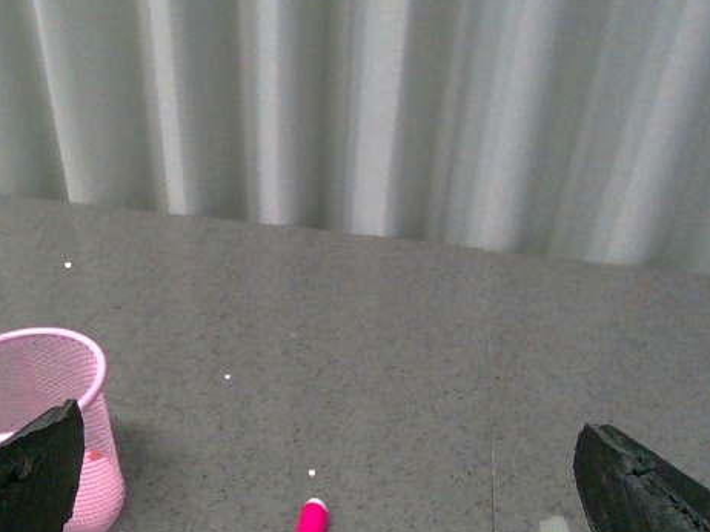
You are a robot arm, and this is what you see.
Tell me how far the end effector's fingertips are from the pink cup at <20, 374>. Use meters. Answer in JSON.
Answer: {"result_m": 0.298}
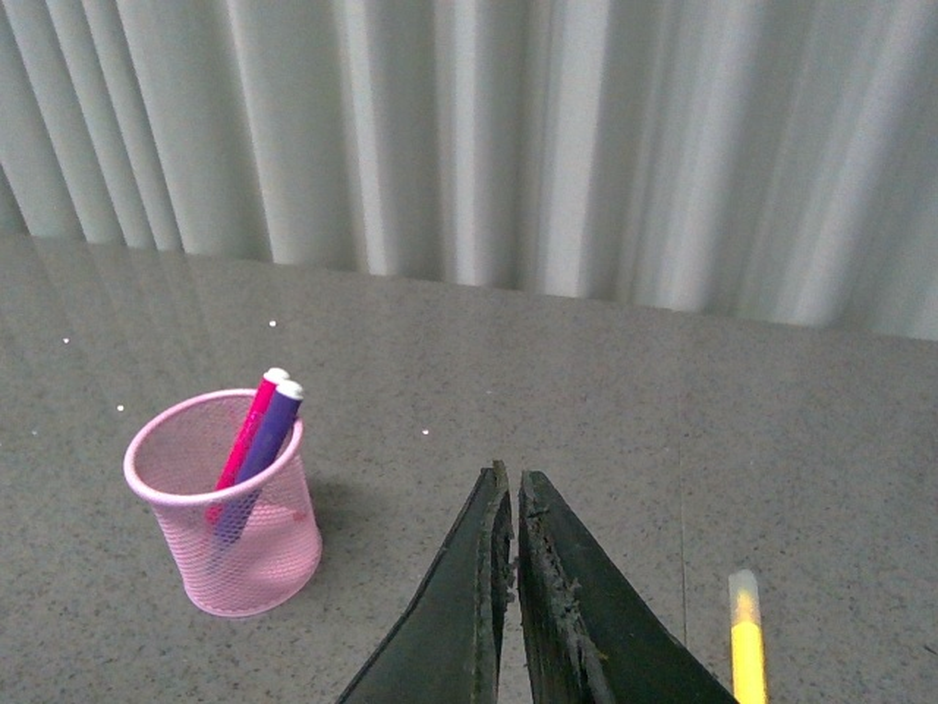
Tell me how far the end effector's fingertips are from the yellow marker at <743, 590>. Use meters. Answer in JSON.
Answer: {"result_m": 0.288}
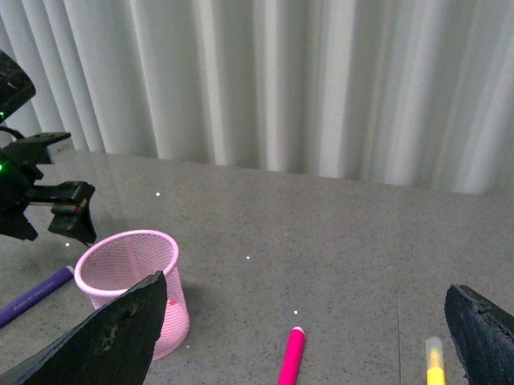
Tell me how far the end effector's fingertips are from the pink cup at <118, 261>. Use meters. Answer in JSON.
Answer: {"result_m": 0.299}
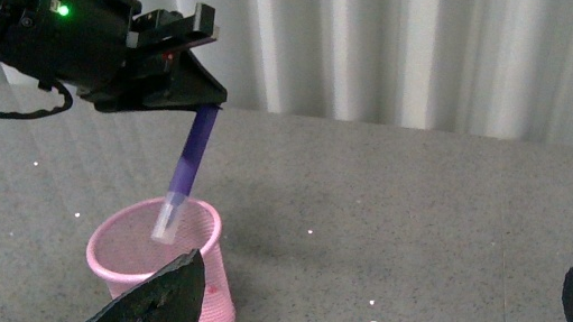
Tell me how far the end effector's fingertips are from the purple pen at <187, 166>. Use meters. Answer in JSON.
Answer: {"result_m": 0.253}
